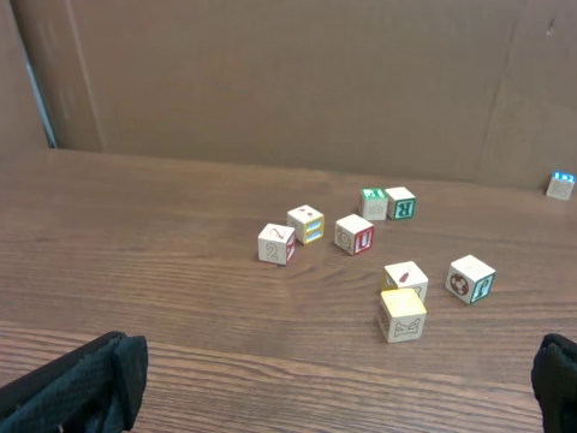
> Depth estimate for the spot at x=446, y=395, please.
Roughly 269 mm.
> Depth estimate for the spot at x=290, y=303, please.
Roughly 358 mm.
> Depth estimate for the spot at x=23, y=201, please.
Roughly 536 mm.
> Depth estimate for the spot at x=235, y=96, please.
Roughly 630 mm.
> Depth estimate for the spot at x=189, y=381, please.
Roughly 288 mm.
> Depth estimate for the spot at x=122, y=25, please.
Roughly 630 mm.
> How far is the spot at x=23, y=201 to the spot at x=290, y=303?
Just about 399 mm.
